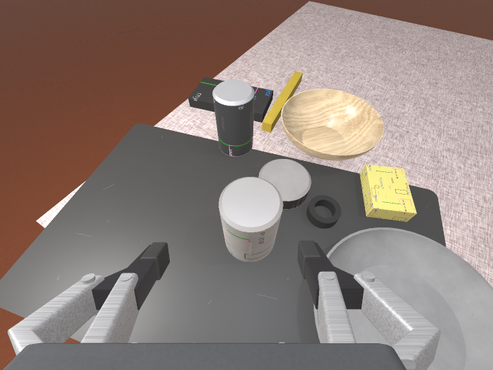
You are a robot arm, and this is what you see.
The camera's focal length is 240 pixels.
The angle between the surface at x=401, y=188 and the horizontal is 0 degrees.
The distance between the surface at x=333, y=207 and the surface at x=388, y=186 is 9.6 cm.
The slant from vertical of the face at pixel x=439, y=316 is 90 degrees.
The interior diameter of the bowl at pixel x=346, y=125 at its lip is 17.6 cm.
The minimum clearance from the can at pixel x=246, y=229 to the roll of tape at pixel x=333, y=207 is 6.1 cm.
